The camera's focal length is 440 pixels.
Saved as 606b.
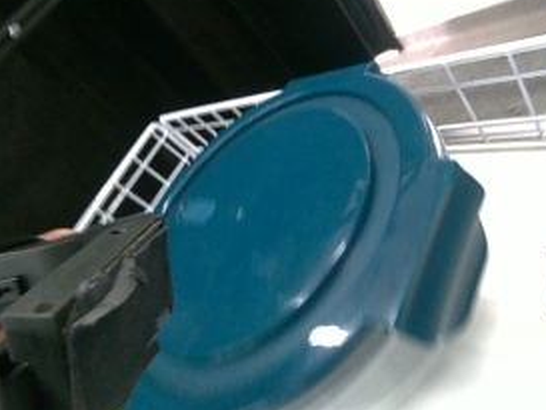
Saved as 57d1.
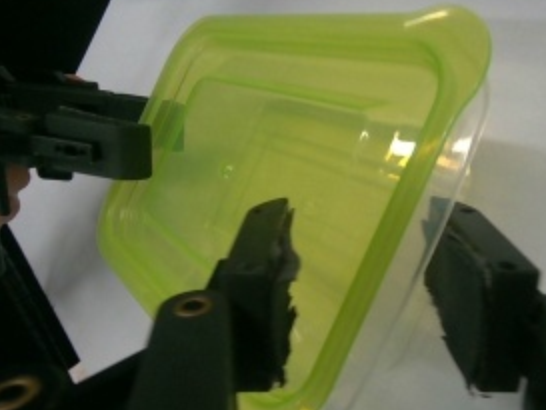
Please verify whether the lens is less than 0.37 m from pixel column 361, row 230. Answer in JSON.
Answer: {"value": true}
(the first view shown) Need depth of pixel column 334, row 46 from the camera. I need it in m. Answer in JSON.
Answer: {"value_m": 1.42}
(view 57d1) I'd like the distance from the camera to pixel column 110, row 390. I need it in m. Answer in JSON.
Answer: {"value_m": 0.06}
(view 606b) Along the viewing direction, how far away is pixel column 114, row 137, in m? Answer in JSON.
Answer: {"value_m": 1.23}
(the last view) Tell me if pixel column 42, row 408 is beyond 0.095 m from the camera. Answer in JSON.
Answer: {"value": false}
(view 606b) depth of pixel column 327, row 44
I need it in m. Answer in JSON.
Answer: {"value_m": 1.42}
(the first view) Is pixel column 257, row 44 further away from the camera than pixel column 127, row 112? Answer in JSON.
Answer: {"value": true}
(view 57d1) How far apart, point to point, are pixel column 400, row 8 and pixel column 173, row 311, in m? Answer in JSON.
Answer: {"value_m": 0.16}
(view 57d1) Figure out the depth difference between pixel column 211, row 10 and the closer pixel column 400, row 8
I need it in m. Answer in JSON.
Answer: {"value_m": 0.12}
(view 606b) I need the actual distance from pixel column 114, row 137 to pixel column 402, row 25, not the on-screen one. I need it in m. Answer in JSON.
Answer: {"value_m": 1.27}
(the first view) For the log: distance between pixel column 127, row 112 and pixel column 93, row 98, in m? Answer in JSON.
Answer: {"value_m": 0.09}
